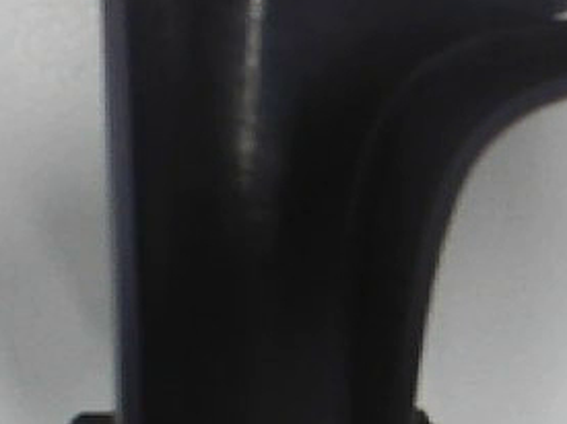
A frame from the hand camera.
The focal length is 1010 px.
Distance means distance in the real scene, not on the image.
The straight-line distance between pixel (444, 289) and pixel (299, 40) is 5cm.
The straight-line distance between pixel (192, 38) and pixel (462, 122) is 4cm.
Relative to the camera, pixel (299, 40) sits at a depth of 12cm.
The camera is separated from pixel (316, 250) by 13cm.
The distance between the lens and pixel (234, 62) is 12cm.
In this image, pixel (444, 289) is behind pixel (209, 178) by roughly 3cm.
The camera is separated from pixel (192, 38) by 12cm.
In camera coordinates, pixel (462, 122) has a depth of 13cm.
